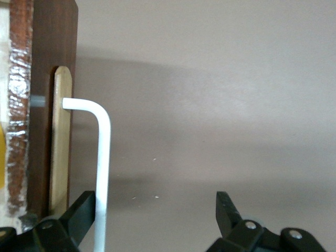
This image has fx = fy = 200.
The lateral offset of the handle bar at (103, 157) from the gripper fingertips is 3.4 cm left.
